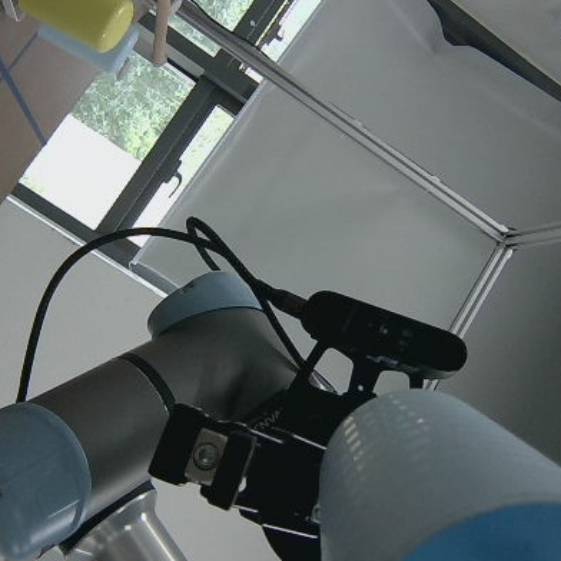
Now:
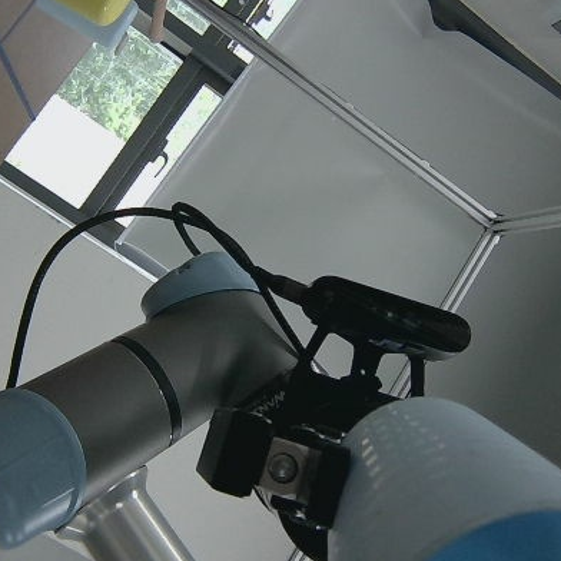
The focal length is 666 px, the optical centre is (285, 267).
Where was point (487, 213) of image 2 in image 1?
[499, 228]
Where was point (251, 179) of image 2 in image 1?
[264, 197]
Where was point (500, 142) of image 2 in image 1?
[513, 155]
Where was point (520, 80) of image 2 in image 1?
[532, 93]
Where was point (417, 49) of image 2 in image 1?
[428, 64]
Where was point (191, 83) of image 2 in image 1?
[203, 104]
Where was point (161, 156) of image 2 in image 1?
[174, 177]
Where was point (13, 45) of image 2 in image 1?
[20, 72]
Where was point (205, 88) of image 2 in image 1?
[218, 108]
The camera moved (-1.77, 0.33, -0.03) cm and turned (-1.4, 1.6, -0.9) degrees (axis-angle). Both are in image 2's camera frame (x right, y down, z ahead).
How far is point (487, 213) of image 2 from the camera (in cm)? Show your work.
Same point in image 1: (499, 228)
Lens distortion: small
With the camera's turn undone = (499, 228) rotated by (1.4, -1.6, 0.9) degrees = (480, 215)
Parallax in x = 480 - 487 = -7 px, too small to triangulate
Depth ~ 146.0 cm
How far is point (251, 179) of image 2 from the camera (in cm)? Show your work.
Same point in image 1: (264, 197)
Lens distortion: small
With the camera's turn undone = (264, 197) rotated by (1.4, -1.6, 0.9) degrees = (247, 180)
Parallax in x = 247 - 251 = -4 px, too small to triangulate
Depth ~ 260.5 cm
